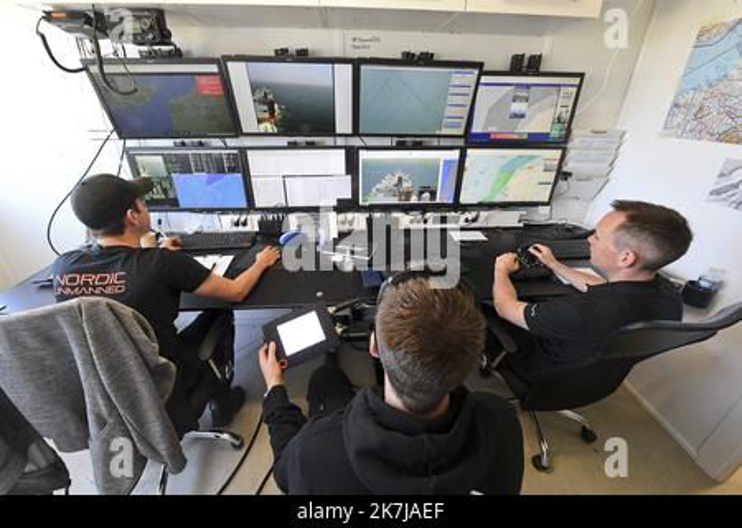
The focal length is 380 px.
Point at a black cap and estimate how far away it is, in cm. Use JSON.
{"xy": [106, 198], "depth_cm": 114.8}
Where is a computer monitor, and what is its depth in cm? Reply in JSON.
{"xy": [165, 98], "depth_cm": 150.5}
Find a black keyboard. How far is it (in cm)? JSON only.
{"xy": [216, 240], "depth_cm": 168.6}
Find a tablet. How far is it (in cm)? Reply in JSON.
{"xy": [302, 334], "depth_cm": 117.1}
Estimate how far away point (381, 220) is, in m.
1.856
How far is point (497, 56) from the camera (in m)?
1.625
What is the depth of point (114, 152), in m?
1.699
